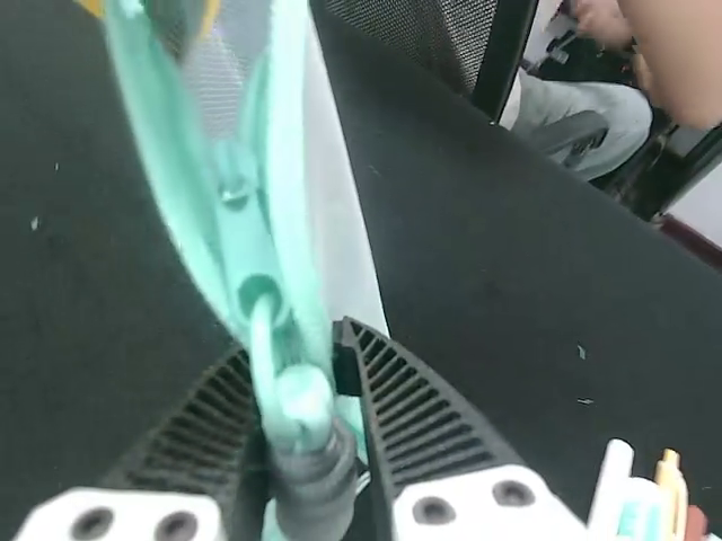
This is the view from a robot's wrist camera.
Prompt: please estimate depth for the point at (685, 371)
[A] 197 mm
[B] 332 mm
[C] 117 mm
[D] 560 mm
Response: B

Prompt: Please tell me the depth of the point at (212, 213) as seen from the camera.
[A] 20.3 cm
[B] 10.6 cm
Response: B

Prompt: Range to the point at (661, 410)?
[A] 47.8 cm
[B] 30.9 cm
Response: B

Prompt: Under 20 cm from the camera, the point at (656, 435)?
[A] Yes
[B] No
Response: B

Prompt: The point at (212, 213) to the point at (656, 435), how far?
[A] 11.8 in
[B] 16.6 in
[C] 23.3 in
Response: A

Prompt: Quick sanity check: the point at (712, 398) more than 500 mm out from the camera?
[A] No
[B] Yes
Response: A

